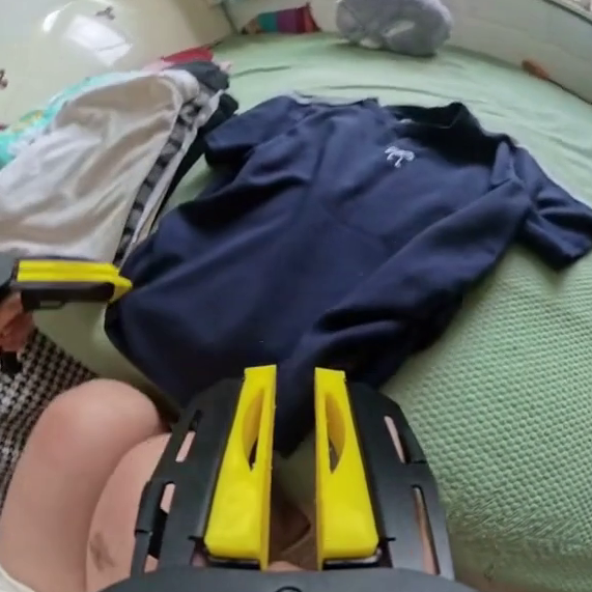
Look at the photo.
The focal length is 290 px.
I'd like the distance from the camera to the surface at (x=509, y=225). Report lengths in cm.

26.4 cm.

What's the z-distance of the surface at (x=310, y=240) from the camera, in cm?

29.4 cm.

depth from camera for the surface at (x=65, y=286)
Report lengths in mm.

257 mm.

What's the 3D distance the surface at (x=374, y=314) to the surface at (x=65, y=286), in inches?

12.2 in.

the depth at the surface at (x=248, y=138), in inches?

15.4 in.

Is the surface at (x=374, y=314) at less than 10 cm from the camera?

Nope.

